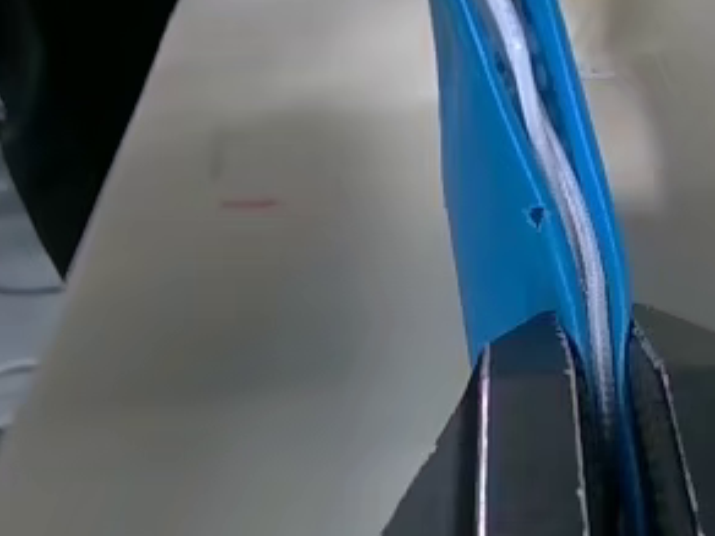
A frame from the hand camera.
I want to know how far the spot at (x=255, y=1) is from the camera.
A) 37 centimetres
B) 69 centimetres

A

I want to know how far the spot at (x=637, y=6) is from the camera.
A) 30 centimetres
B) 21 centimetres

A

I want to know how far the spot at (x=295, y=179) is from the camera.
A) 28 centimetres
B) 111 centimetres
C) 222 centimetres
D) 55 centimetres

A

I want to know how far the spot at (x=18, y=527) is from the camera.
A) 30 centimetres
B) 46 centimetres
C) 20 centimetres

C

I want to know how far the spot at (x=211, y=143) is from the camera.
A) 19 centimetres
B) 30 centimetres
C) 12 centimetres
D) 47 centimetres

B

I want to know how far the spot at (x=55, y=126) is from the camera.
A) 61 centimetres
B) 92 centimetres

B

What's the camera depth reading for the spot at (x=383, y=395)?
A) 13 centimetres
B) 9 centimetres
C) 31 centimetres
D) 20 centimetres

D

